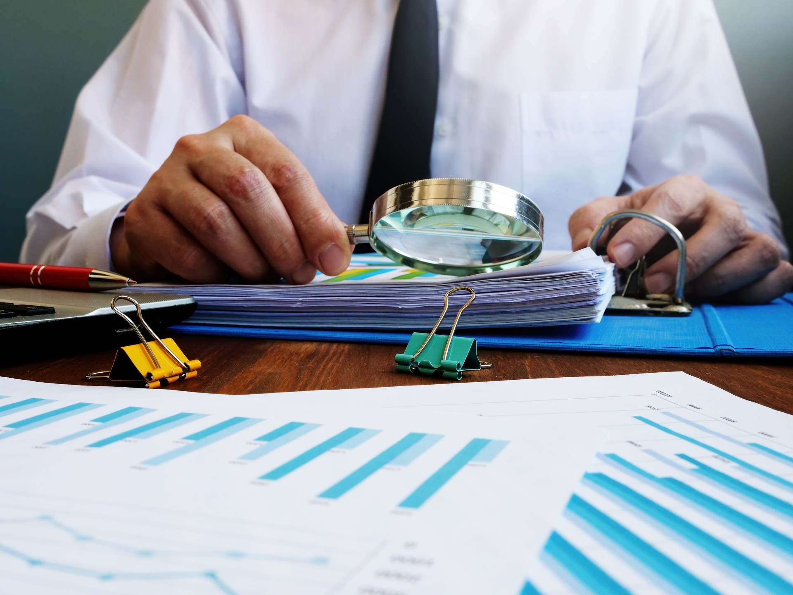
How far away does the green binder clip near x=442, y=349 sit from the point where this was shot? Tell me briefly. Looks like 27.6 cm.
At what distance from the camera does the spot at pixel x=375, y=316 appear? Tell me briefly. About 32.6 cm.
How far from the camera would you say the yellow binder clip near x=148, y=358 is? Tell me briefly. 26.0 cm from the camera.
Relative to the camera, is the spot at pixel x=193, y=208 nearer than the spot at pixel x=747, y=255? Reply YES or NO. YES.
